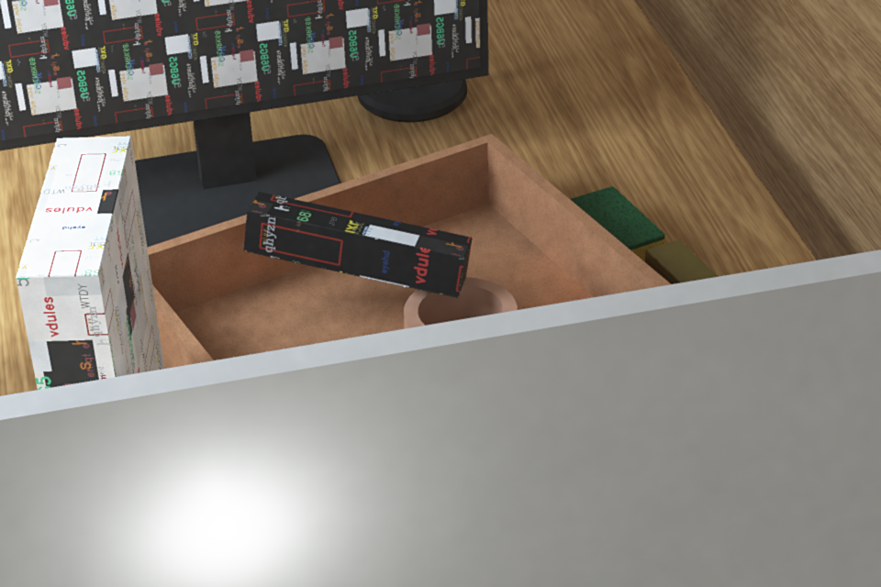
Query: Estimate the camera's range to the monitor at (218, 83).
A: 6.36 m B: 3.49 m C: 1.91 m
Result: C: 1.91 m
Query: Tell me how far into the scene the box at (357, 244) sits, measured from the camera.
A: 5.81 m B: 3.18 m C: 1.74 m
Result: C: 1.74 m
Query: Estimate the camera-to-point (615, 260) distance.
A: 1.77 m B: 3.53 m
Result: A: 1.77 m
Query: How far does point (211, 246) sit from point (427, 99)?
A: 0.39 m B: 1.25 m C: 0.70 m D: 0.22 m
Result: A: 0.39 m
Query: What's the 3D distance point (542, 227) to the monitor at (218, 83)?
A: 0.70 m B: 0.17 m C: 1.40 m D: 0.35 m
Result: D: 0.35 m
